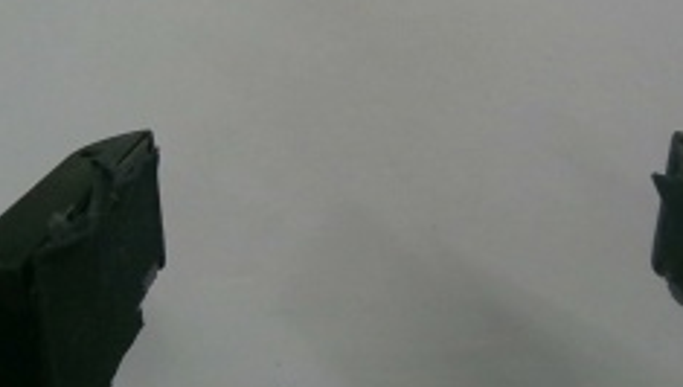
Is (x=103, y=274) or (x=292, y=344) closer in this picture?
(x=103, y=274)

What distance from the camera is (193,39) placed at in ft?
0.534

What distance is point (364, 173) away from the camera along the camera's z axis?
14.7 centimetres

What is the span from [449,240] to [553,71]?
0.181ft

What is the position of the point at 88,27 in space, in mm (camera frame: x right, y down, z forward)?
(-67, -44, 164)

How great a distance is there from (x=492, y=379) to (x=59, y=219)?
0.296ft

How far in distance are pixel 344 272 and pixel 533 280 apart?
0.133ft

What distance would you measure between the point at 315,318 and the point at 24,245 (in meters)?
0.075

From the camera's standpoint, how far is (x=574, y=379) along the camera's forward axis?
129 mm

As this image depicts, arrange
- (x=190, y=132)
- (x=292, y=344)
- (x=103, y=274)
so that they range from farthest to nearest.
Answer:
(x=190, y=132) → (x=292, y=344) → (x=103, y=274)

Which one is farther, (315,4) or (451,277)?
(315,4)

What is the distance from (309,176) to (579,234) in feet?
0.204

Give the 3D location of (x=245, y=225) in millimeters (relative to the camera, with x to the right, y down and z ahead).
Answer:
(-21, 7, 141)

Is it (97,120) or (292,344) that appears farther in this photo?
(97,120)

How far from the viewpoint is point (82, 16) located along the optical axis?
0.166m

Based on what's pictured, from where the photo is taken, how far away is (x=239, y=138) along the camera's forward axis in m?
0.151

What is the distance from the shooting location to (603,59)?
0.161 meters

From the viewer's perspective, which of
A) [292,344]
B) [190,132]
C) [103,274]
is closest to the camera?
[103,274]

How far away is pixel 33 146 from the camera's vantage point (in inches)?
5.87

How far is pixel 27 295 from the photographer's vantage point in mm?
65

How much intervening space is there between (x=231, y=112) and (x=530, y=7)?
8.6 cm

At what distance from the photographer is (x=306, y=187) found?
5.72 inches

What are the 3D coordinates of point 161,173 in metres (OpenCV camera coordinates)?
(-0.041, -0.005, 0.147)
